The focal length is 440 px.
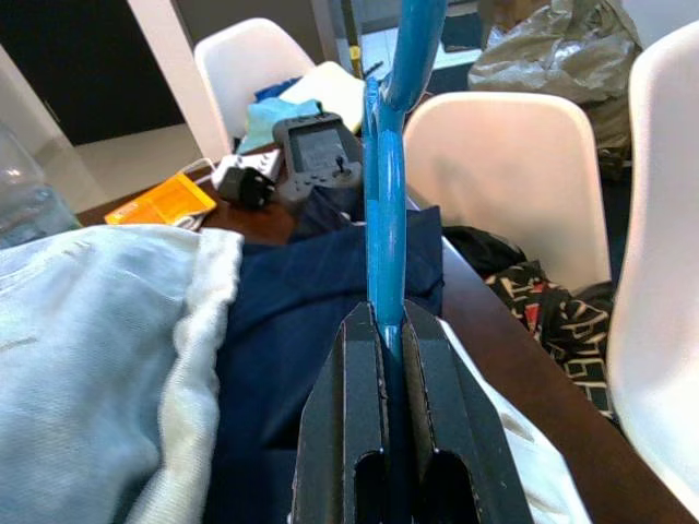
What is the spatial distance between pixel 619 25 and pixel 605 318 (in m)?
1.28

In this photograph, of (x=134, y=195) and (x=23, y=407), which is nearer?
(x=23, y=407)

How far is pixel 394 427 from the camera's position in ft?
0.26

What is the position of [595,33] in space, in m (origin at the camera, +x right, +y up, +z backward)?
(0.753, 0.693, -1.383)

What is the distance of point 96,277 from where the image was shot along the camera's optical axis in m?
0.21

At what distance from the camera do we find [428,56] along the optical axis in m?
0.08

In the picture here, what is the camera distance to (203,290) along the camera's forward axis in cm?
27.0

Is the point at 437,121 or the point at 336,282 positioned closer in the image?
the point at 336,282

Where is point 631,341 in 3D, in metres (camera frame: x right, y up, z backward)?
(0.310, -0.096, -0.495)

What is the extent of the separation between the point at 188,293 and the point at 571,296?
1.489ft

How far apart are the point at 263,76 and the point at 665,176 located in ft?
2.96

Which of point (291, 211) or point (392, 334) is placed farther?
point (291, 211)

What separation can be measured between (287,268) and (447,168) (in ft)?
1.16

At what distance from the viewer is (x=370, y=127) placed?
111mm

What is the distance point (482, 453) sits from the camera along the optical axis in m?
0.07

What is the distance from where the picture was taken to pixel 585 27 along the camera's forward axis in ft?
4.57

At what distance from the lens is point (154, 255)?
0.881 ft

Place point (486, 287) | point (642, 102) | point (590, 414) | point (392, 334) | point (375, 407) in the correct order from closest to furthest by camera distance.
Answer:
1. point (375, 407)
2. point (392, 334)
3. point (590, 414)
4. point (486, 287)
5. point (642, 102)

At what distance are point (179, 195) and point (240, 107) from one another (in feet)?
1.83

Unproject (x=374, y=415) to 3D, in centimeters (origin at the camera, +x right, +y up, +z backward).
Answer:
(0.3, -2.5, -6.9)

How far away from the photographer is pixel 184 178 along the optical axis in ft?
1.98

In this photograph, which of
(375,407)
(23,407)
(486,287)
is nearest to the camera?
(375,407)

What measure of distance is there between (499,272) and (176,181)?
45.2 centimetres
